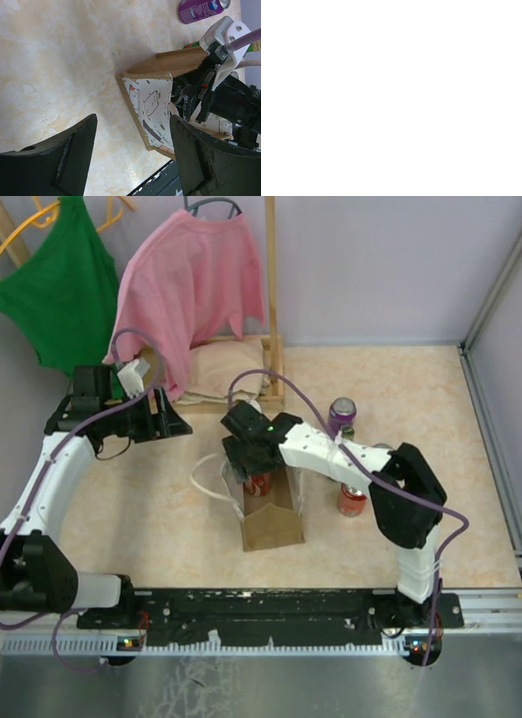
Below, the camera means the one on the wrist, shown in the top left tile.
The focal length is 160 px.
As seen in the photo, which lies farther from the camera: the point at 137,33 or the point at 197,73? Return JSON.

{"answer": "point at 137,33"}

I'd like to know the distance between the bag @ 171,63 and the point at 107,113. Report lengths in centimetres. Return JSON.

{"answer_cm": 17}

How much more remote from the camera is the point at 107,113 than the point at 27,112 in centimetres? Return JSON.

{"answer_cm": 8}

